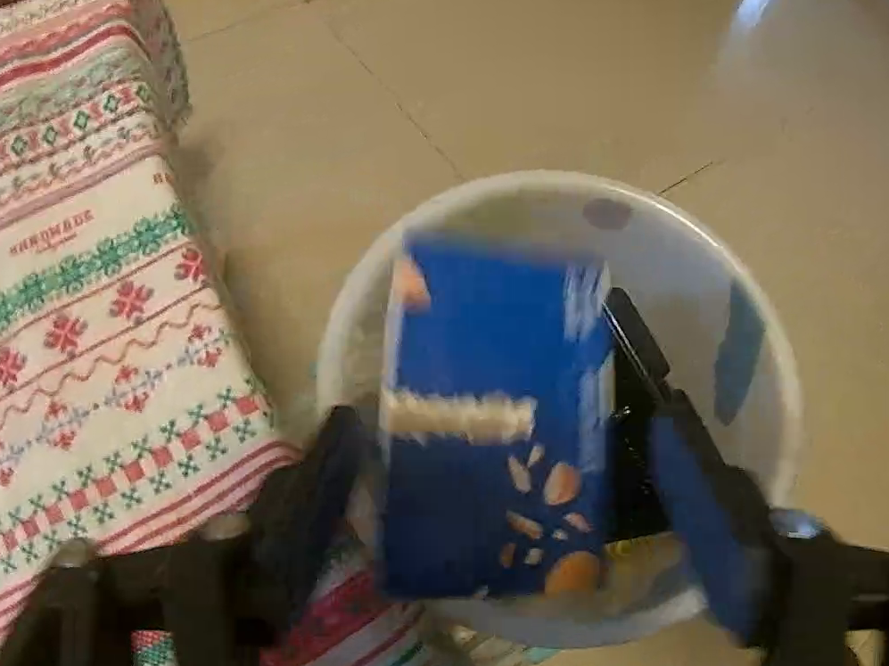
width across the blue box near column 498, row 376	49 millimetres
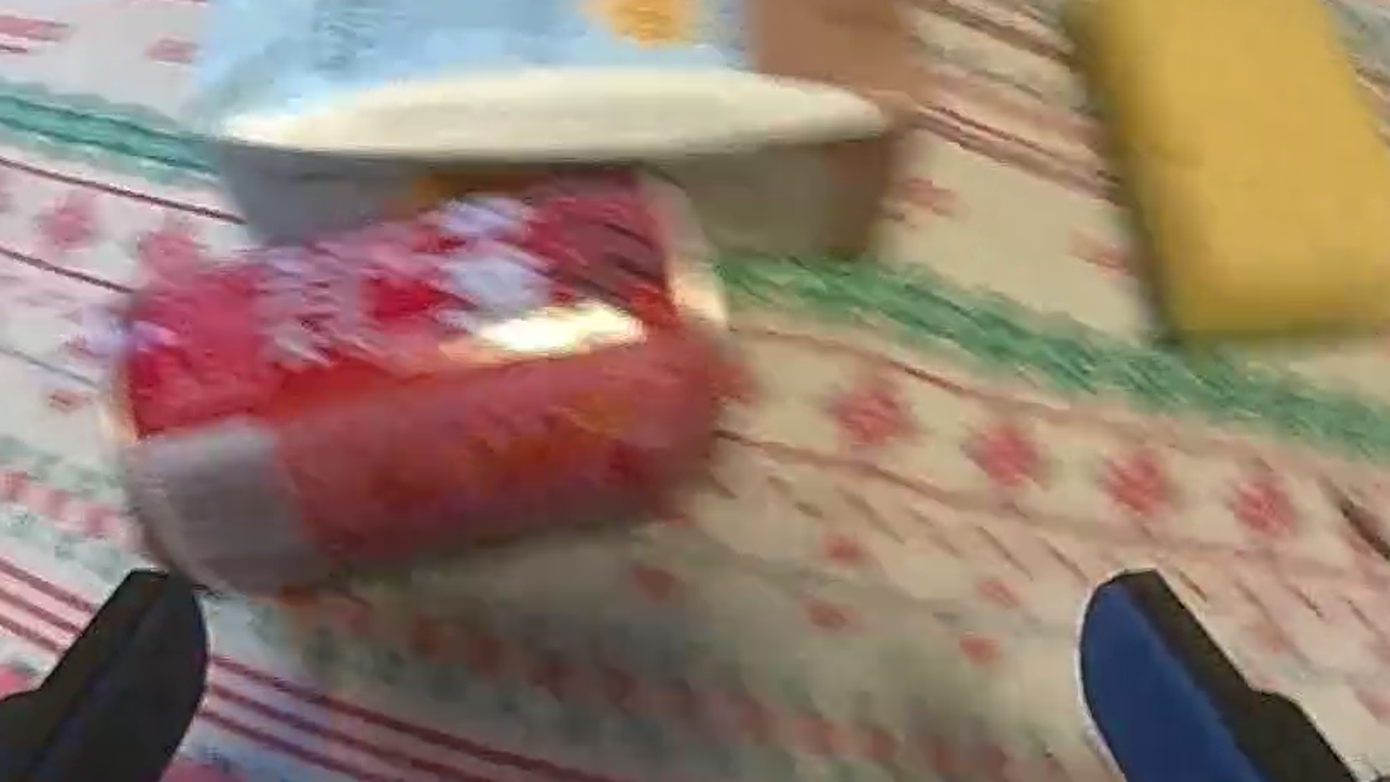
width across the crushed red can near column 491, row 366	46 millimetres
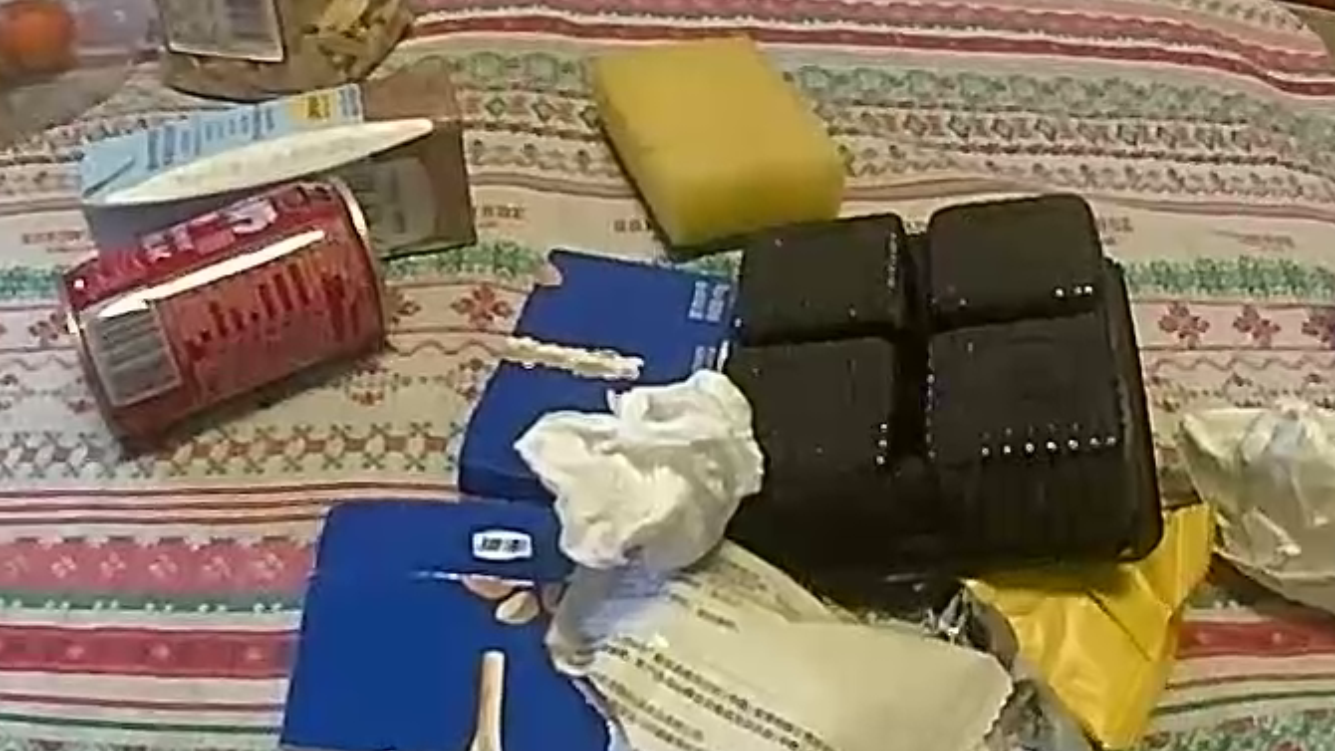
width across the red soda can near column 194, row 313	50 millimetres
